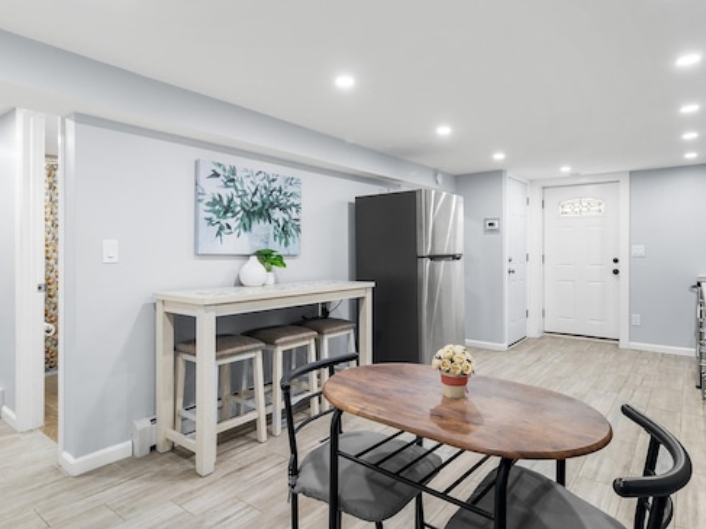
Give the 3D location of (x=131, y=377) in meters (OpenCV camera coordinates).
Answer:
(-1.31, 0.67, 2.60)

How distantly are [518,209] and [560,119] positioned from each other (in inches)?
101

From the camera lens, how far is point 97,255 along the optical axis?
2.44 meters

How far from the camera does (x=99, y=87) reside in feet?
7.38

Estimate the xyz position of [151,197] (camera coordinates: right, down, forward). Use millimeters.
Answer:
(-1233, -407, 2700)

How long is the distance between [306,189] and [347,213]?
1.89 ft

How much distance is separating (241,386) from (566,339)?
451 centimetres

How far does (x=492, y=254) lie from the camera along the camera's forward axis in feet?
18.1

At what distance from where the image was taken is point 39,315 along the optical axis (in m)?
2.98

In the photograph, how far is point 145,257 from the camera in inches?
105

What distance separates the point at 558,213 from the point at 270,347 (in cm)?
473

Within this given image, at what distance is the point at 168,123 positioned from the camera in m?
2.57

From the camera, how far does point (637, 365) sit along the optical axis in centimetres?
462

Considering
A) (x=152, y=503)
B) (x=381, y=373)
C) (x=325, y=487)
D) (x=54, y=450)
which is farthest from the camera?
(x=54, y=450)

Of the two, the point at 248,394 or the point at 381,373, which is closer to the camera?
the point at 381,373

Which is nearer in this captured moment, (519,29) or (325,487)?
(325,487)

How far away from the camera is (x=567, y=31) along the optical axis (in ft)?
6.58

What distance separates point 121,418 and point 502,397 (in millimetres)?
2201

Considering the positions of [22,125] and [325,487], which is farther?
[22,125]

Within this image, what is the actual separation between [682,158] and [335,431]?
16.6 ft

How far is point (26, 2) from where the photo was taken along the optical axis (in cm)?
172

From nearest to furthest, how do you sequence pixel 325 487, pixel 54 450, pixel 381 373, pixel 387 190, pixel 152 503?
1. pixel 325 487
2. pixel 381 373
3. pixel 152 503
4. pixel 54 450
5. pixel 387 190

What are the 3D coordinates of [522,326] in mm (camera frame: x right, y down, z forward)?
(2250, 829, 5945)
